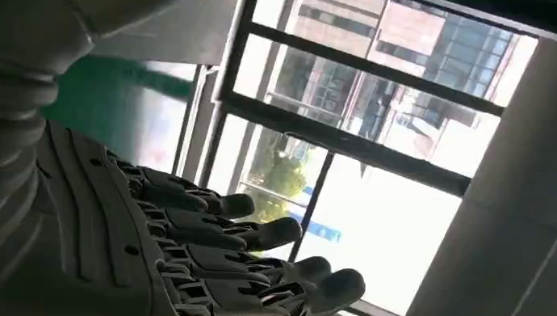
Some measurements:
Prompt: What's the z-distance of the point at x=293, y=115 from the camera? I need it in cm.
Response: It's roughly 300.7 centimetres from the lens.

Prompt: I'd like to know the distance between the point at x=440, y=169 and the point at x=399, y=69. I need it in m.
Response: Estimated: 0.868 metres.

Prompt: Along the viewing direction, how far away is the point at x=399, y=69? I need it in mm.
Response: Maybe 2745 millimetres.

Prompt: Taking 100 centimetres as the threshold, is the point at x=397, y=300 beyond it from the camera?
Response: yep

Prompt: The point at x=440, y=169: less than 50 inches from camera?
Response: nope

